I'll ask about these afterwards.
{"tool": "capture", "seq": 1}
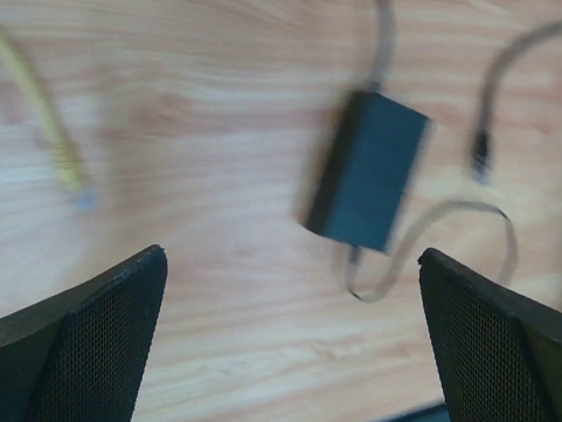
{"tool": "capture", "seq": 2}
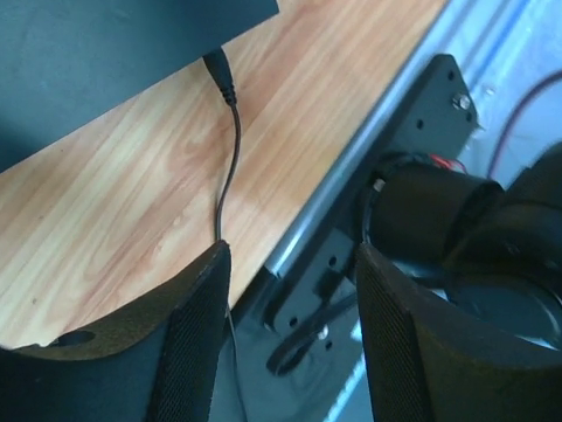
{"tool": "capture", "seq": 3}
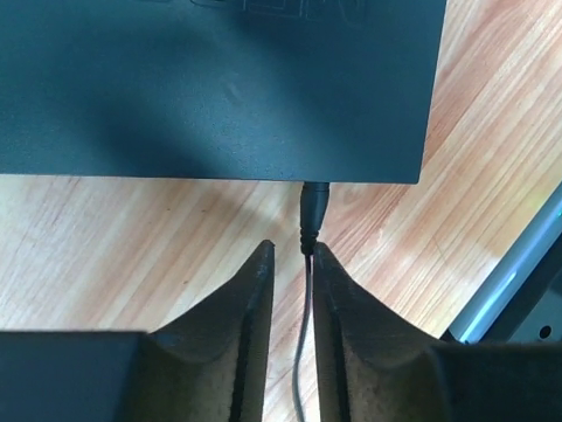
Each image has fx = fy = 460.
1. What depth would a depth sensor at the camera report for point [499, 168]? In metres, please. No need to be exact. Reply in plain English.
It's about 0.17 metres away.
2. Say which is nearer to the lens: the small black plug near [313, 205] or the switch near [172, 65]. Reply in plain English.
It's the switch.
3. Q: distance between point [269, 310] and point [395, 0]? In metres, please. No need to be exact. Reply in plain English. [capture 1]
Close to 0.25 metres.
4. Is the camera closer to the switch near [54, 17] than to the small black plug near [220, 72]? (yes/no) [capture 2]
yes
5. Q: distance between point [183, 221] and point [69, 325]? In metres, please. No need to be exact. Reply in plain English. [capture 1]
I get 0.23 metres.
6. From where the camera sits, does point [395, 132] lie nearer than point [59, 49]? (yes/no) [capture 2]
no
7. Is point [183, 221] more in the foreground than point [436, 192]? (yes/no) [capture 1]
yes
